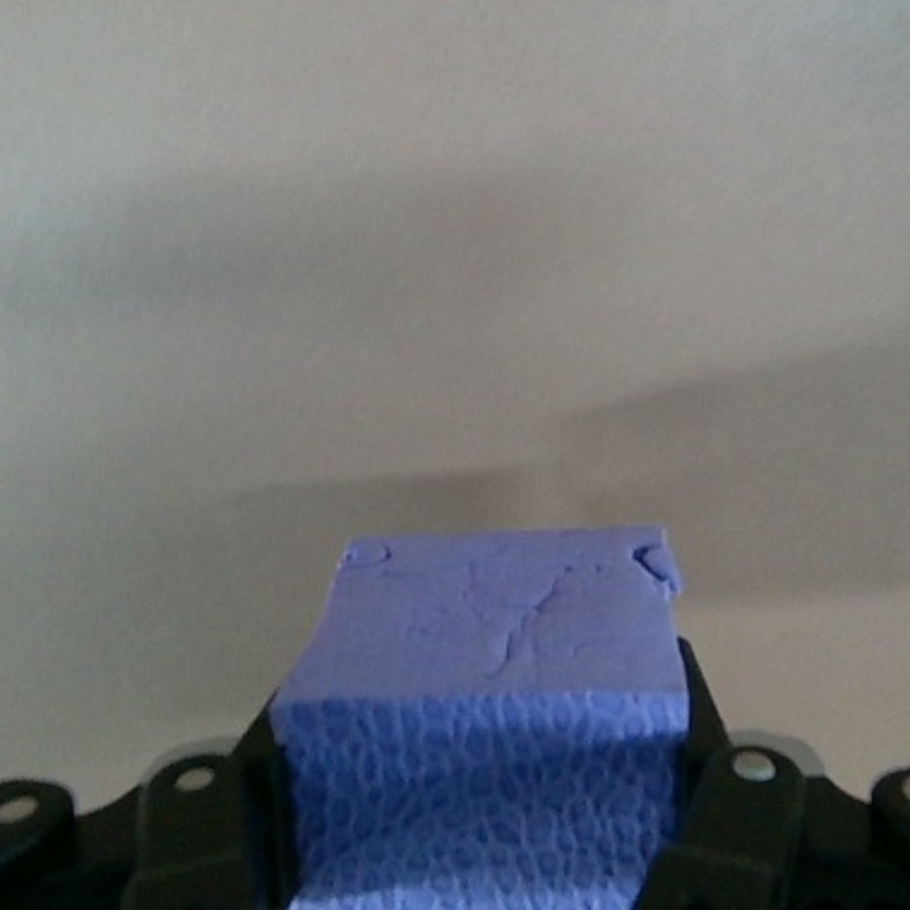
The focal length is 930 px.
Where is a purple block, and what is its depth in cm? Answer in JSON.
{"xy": [483, 707], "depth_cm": 12.3}
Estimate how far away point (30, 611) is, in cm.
26.1
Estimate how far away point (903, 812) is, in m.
0.102
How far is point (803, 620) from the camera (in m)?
0.257
